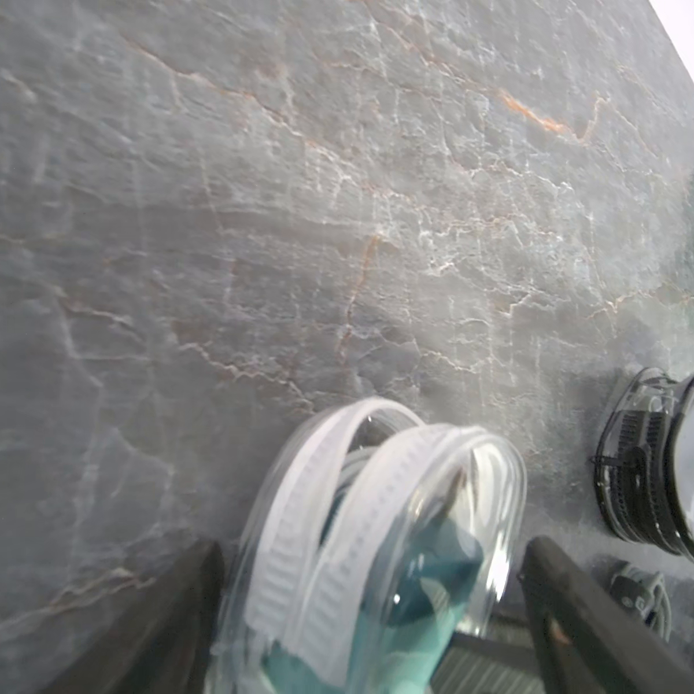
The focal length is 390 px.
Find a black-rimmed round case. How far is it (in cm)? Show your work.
Location: (667, 456)
Opposite edges: (645, 543), (693, 374)
Apparent size = √((693 - 645)² + (543 - 374)²) = 176 px
Actual size ≈ 8.6 cm
Depth = focal length · actual size / apparent size = 390 · 8.6 / 176 = 19.1 cm
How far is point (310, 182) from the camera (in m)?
0.123
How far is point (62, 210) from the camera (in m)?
0.086
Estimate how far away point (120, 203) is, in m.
0.093
